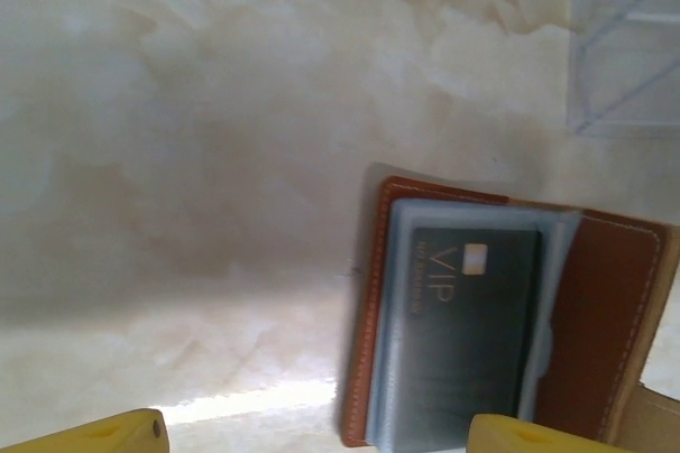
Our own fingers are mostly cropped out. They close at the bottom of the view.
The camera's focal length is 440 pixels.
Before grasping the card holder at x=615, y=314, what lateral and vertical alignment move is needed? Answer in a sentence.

Correction is 3.6 inches to the right and 0.1 inches up.

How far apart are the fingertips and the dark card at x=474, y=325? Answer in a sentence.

It measures 3.4 inches.

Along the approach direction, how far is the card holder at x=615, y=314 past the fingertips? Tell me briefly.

About 1.8 inches.

